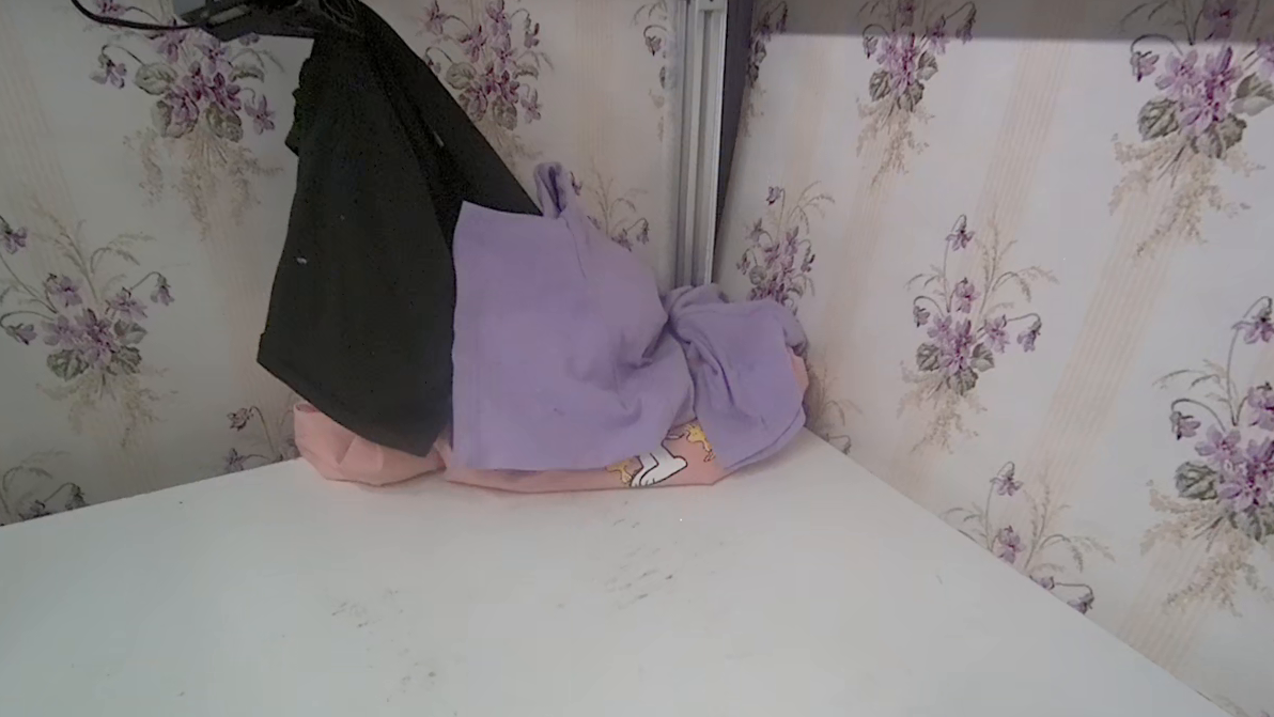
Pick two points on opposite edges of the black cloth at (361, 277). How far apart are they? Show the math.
Physical span ≈ 23.8 cm
Edges: (310, 401), (442, 84)
Apparent span = √((442 - 310)² + (401 - 84)²) = 343 px
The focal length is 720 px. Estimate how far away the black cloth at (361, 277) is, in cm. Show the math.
Depth = focal length · physical span / apparent span = 720 · 23.8 / 343 = 50.0 cm
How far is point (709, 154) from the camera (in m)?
0.759
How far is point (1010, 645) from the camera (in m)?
0.461
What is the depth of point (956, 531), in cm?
56.4
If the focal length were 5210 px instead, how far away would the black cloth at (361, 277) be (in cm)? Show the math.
Depth = focal length · physical span / apparent span = 5210 · 23.8 / 343 = 361.5 cm
